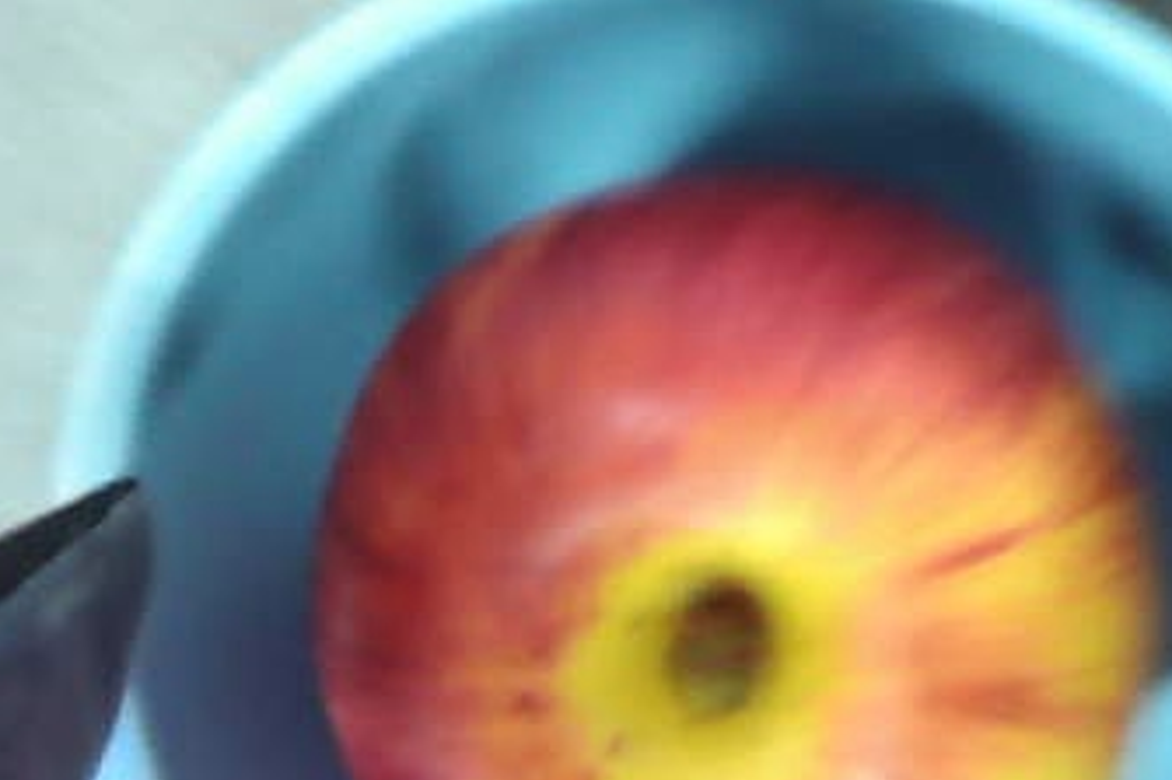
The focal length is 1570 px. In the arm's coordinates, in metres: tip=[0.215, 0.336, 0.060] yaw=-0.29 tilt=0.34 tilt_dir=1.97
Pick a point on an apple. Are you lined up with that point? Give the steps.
Apple: pixel (739, 578)
Where the gripper would land: (715, 519)
Gap right in the picture: about 0.004 m
Gap up in the picture: about -0.002 m
Picture right, in the arm's axes = (cos(yaw), sin(yaw)) = (cos(-0.29), sin(-0.29)) = (0.958, -0.286)
Picture up, in the arm's axes = (-sin(yaw), cos(yaw)) = (0.286, 0.958)
Move = gap right * picture right + gap up * picture up = 0.004 * (0.958, -0.286) + (-0.002) * (0.286, 0.958) = (0.003, -0.003) m
Target = tip + move = (0.215, 0.336) + (0.003, -0.003) = (0.218, 0.333) m
Length of the move = sqrt(0.003^2 + (-0.003)^2) = 0.004 m
Lined up (within 0.02 m)? 0.004 < 0.02, so yes
